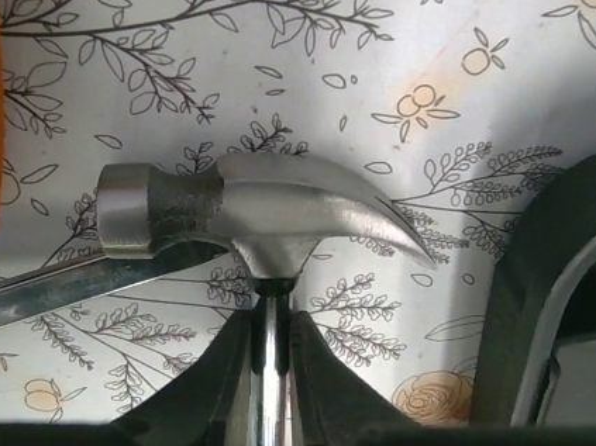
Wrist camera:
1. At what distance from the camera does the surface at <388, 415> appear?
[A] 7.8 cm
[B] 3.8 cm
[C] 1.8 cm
[A] 7.8 cm
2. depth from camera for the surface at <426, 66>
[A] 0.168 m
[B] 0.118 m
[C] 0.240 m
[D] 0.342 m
[B] 0.118 m
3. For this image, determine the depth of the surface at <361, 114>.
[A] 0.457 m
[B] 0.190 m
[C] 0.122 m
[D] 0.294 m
[C] 0.122 m
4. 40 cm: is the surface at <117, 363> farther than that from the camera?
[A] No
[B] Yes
[A] No
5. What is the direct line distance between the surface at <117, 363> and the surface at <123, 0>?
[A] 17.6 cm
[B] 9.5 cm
[B] 9.5 cm
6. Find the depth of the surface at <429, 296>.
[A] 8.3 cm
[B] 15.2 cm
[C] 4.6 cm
[B] 15.2 cm
